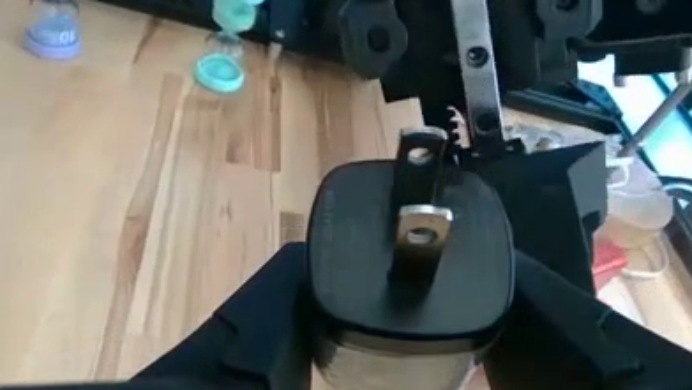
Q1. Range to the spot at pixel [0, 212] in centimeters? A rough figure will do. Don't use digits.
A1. Thirty-four centimetres

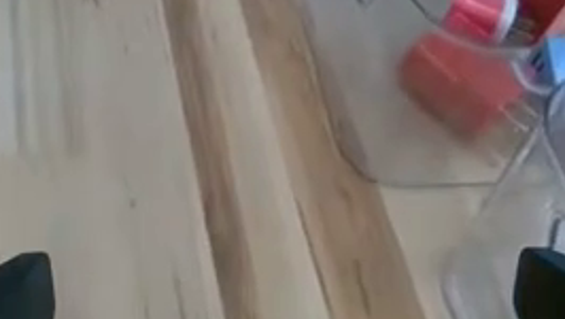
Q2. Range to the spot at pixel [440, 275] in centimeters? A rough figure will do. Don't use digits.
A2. Thirty-two centimetres

